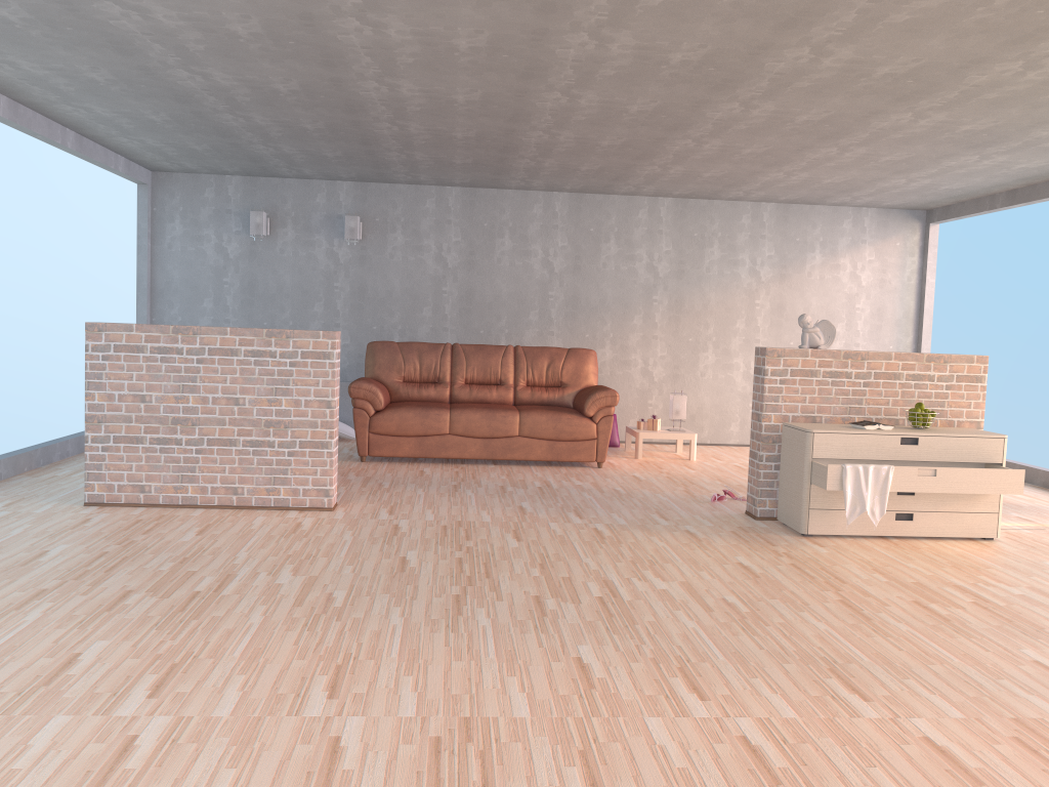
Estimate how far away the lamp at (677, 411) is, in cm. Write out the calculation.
Edges: (678, 392), (677, 430)
Real size ≈ 34.3 cm
Apparent size = √((678 - 677)² + (430 - 392)²) = 38 px
Focal length ≈ 910 px
Depth = focal length · real size / apparent size = 910 · 34.3 / 38 = 821.4 cm
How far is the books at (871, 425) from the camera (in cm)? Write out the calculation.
Edges: (851, 424), (893, 427)
Real size ≈ 24.8 cm
Apparent size = √((893 - 851)² + (427 - 424)²) = 42 px
Depth = focal length · real size / apparent size = 910 · 24.8 / 42 = 537.3 cm
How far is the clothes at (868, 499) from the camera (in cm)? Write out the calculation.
Edges: (874, 464), (874, 527)
Real size ≈ 34.1 cm
Apparent size = 527 - 464 = 63 px
Depth = focal length · real size / apparent size = 910 · 34.1 / 63 = 492.6 cm
